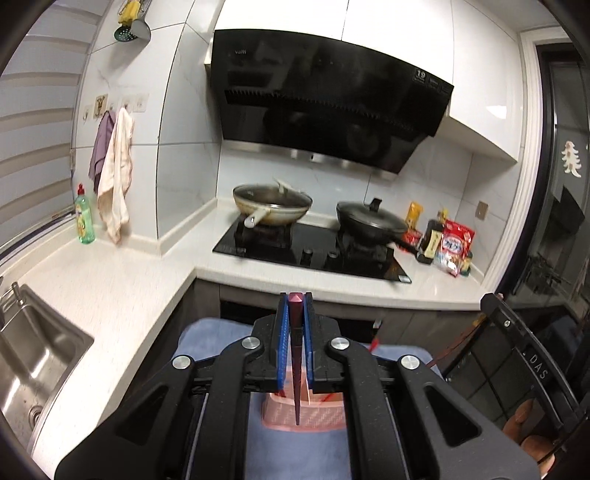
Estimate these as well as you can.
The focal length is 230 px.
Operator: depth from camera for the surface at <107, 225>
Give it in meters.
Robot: 0.593
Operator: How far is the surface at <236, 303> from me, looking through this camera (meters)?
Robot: 0.731
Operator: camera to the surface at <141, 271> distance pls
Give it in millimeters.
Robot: 564
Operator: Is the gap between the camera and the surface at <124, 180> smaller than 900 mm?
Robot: Yes.
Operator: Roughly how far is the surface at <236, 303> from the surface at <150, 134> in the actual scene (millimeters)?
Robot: 609
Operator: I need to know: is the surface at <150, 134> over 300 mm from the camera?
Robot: Yes.
